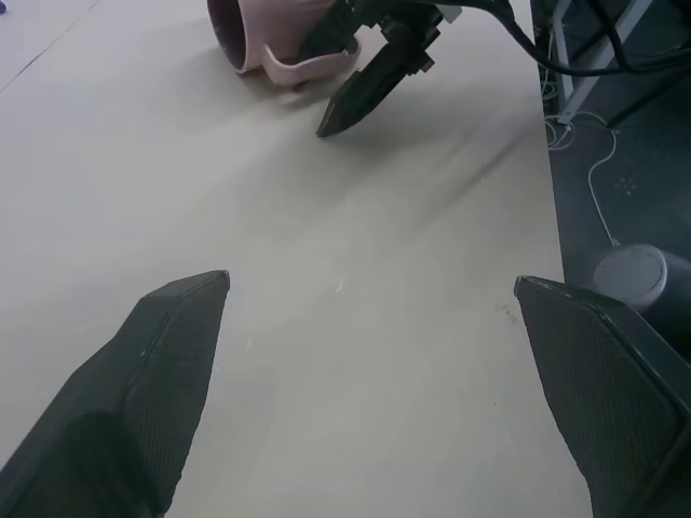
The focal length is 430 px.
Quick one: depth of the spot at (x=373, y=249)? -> The spot at (x=373, y=249) sits about 0.240 m away.
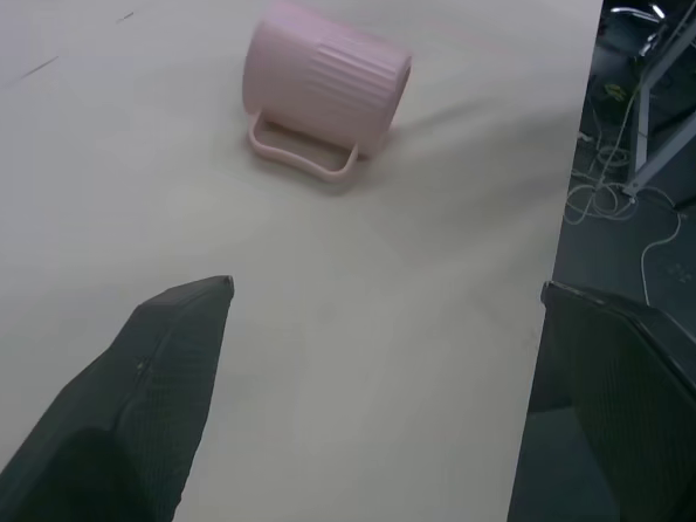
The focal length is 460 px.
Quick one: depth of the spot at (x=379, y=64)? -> The spot at (x=379, y=64) sits about 0.266 m away.
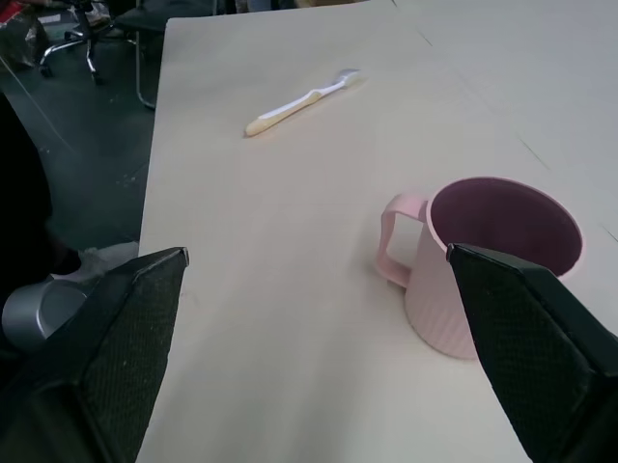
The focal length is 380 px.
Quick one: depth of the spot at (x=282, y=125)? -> The spot at (x=282, y=125) sits about 0.430 m away.
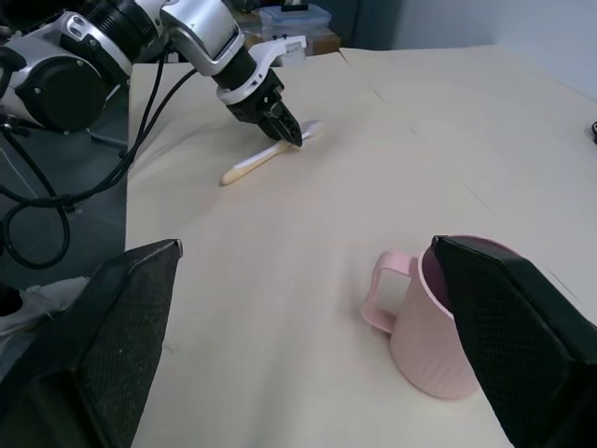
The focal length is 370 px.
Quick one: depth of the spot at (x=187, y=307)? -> The spot at (x=187, y=307) sits about 0.308 m away.
